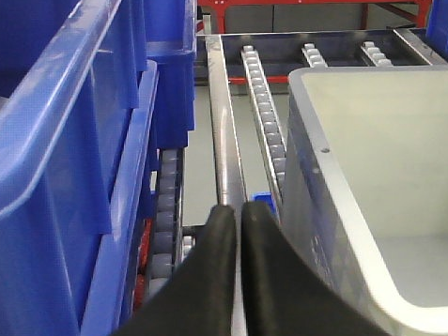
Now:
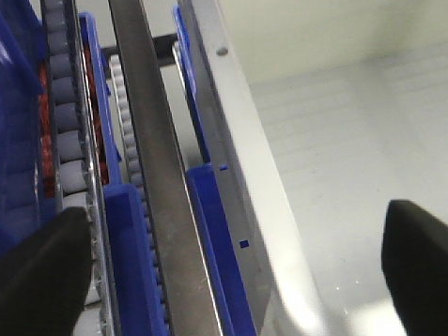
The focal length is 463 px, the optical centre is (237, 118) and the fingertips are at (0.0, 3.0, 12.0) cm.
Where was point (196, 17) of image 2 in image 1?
[307, 131]
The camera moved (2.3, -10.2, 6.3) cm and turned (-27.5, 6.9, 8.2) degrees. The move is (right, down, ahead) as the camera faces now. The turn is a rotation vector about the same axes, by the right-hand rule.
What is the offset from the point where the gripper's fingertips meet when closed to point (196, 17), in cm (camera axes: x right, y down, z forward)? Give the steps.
Same point in image 1: (307, 131)
Lens distortion: small
With the camera's turn undone = (307, 131) rotated by (27.5, -6.9, -8.2) degrees = (238, -113)
Parallax in y = -113 - 17 = -130 px
Pixels from centre = -113 - 118 = -231 px
Depth = (focal length * move down - pixels from centre * move ahead) / parallax = (463 * (-10.2) - (-231) * 6.3) / (-130) = (-4722.6 - (-1455.3)) / (-130) = -3267.3 / (-130) = 25.1 cm
Right of the camera = (x - centre x) * depth / focal length = (196 - 237) * 25.1 / 463 = -2.2 cm
Down from the camera = (y - centre y) * depth / focal length = (17 - 118) * 25.1 / 463 = -5.5 cm
From the fingertips = (right, down, depth) - fingertips = (-2.2, -5.5, 25.1) - (0.0, 3.0, 12.0) = (-2.2, -8.5, 13.1) cm
Between the fingers? no
